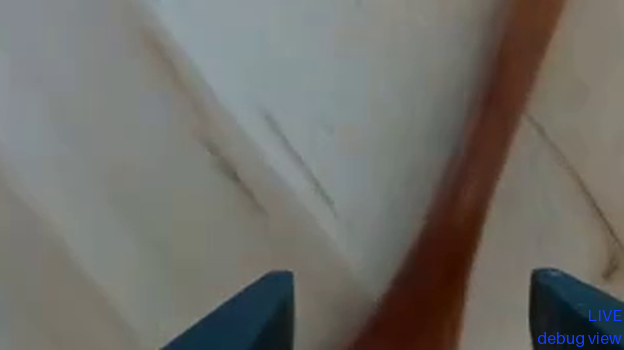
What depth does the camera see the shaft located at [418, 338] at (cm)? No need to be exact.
Roughly 13 cm from the viewpoint.
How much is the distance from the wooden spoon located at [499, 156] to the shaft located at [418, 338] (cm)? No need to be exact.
Estimated: 4 cm.
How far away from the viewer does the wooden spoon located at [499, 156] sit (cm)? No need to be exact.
Its depth is about 13 cm.
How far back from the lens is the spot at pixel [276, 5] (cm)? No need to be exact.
The depth is 13 cm.
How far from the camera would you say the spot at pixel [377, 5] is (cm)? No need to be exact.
About 13 cm.
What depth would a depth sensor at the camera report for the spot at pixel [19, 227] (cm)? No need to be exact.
About 14 cm from the camera.
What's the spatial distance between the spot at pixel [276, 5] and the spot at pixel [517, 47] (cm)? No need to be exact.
5 cm
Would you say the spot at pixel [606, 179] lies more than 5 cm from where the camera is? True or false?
True
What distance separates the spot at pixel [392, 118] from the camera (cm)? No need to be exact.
About 13 cm from the camera.
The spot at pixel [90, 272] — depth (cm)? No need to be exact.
Around 14 cm.
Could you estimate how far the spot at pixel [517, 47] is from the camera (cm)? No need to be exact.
I'd estimate 13 cm.
